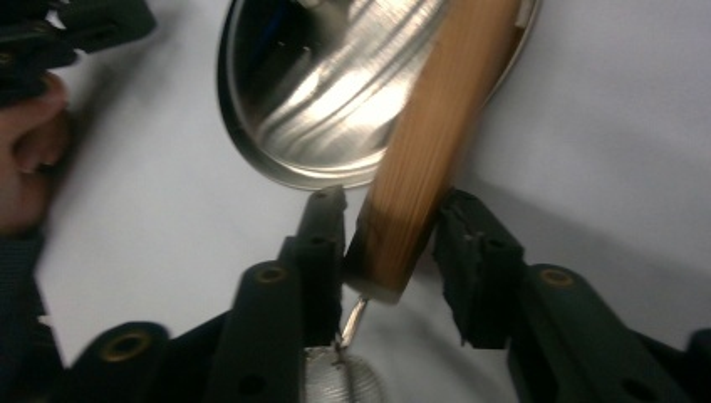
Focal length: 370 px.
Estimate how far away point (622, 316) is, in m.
0.090
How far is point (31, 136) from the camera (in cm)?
21.5
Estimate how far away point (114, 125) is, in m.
0.228
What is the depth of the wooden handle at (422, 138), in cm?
9.1
